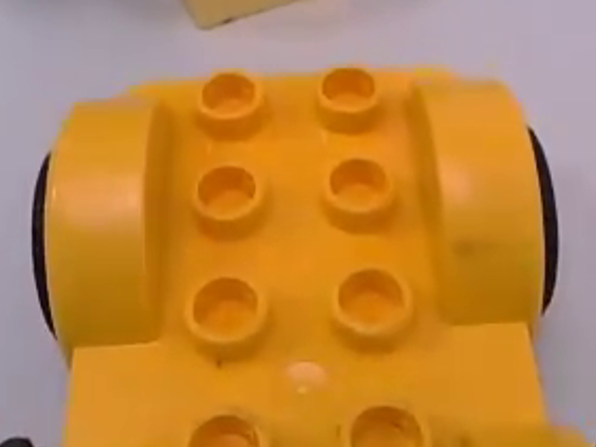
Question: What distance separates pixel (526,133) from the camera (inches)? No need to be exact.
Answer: That's 4 inches.

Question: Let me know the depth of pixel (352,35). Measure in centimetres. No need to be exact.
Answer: I'd say 15 centimetres.

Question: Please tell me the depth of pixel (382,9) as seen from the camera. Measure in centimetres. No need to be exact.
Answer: Looks like 16 centimetres.

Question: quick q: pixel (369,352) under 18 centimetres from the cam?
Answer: Yes

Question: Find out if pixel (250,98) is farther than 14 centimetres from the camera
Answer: No

